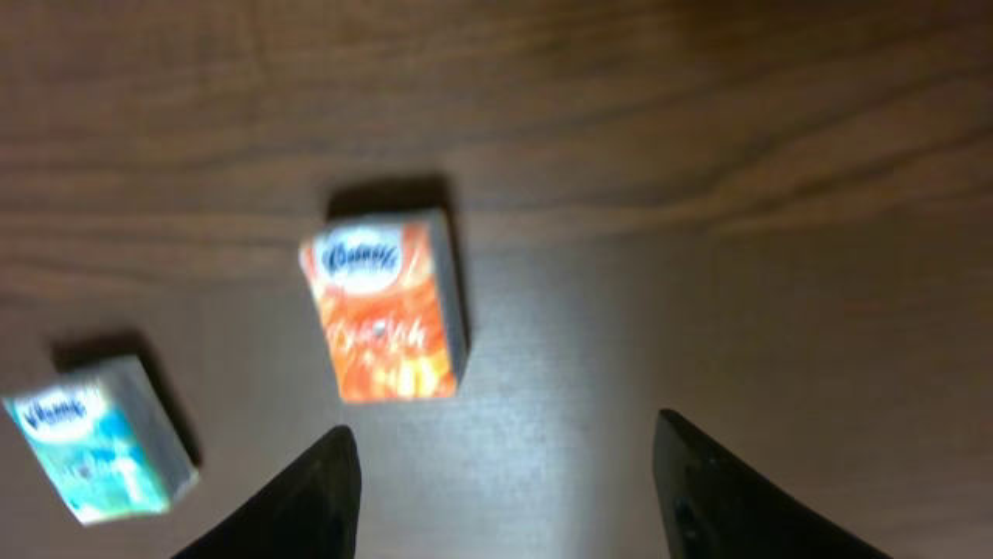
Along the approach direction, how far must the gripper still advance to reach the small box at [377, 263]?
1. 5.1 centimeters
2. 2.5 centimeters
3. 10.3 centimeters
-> 3
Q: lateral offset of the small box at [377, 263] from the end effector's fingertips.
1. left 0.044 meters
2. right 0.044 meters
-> 1
